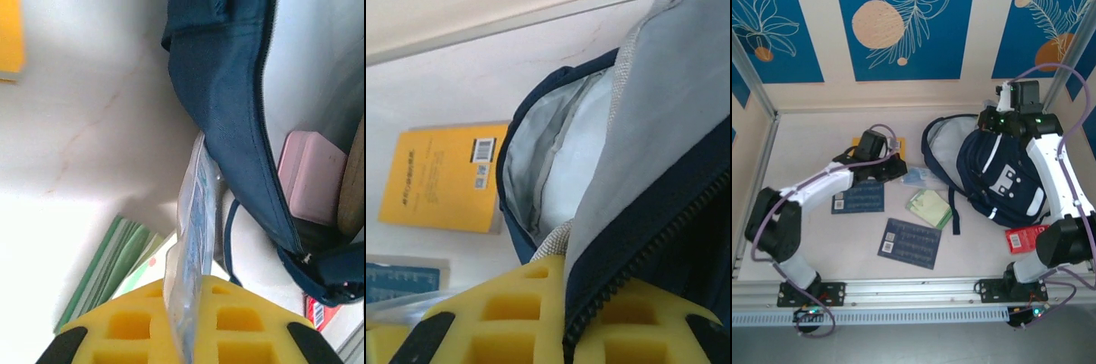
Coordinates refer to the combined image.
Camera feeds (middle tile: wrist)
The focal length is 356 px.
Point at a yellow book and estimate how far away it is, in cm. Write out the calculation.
Pixel: (443, 176)
Edge pixels: (438, 228), (445, 127)
Size in the image = √((445 - 438)² + (228 - 127)²) = 101 px
True size ≈ 14.4 cm
Depth = focal length · true size / size in the image = 356 · 14.4 / 101 = 50.8 cm
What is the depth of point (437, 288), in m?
0.447
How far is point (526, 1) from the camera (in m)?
0.525
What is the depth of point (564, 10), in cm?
50.3
